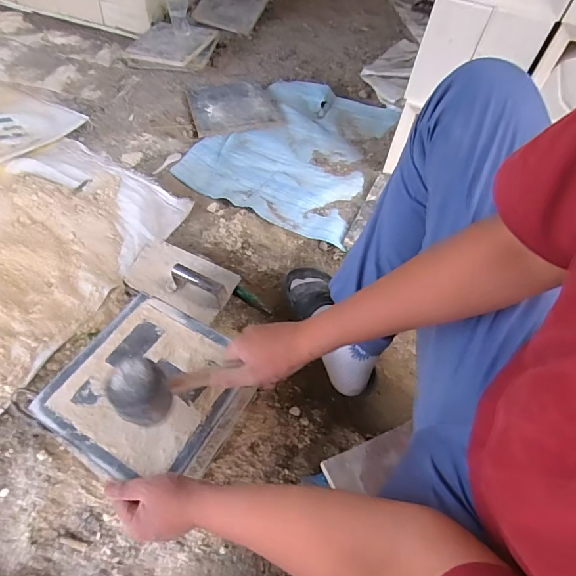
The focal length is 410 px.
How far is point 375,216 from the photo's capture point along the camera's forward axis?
0.638 meters

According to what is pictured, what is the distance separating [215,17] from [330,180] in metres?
0.984

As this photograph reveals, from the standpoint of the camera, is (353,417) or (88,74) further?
(88,74)

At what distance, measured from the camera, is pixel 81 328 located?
0.753 m

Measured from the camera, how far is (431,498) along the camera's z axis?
1.292 feet

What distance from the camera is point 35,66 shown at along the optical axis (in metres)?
1.255

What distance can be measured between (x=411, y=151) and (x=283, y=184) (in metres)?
0.516

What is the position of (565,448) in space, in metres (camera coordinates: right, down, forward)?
(0.147, 0.085, 0.228)

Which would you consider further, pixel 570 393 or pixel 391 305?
pixel 391 305

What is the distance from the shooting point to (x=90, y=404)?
1.868 ft

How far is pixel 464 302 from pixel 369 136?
0.896m

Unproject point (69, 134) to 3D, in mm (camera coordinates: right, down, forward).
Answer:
(-595, -417, 1061)

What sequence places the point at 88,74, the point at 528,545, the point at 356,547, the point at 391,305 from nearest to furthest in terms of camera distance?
the point at 528,545
the point at 356,547
the point at 391,305
the point at 88,74

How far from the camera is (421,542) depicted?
0.951ft

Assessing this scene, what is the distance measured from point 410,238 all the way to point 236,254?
0.436 m

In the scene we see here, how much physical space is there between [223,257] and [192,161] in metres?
0.321

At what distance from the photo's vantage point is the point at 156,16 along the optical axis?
4.551ft

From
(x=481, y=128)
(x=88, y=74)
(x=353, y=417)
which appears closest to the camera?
(x=481, y=128)

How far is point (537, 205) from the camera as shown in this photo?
319mm

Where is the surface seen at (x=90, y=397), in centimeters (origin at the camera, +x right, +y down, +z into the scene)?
(-28.5, 15.6, 57.5)

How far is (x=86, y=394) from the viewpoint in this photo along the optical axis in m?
0.578

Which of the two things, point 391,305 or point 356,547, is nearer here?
point 356,547

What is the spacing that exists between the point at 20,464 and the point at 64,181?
66.2 cm
